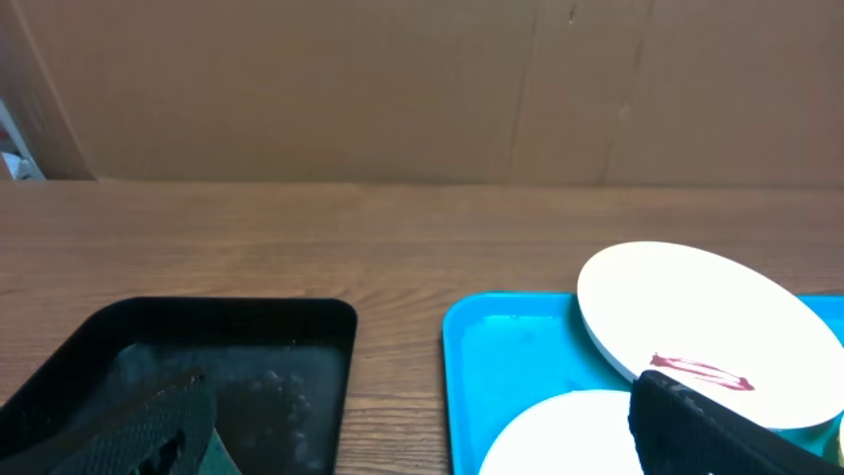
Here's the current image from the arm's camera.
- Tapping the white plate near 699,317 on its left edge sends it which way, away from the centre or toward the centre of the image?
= away from the centre
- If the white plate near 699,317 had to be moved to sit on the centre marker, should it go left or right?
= left
